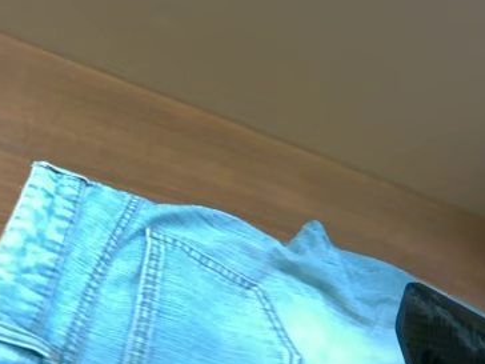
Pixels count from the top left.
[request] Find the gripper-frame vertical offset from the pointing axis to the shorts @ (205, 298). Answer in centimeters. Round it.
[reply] down: 18 centimeters
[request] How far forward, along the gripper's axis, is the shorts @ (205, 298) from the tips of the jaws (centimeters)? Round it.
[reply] 18 centimeters
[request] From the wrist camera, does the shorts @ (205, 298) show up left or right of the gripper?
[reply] right
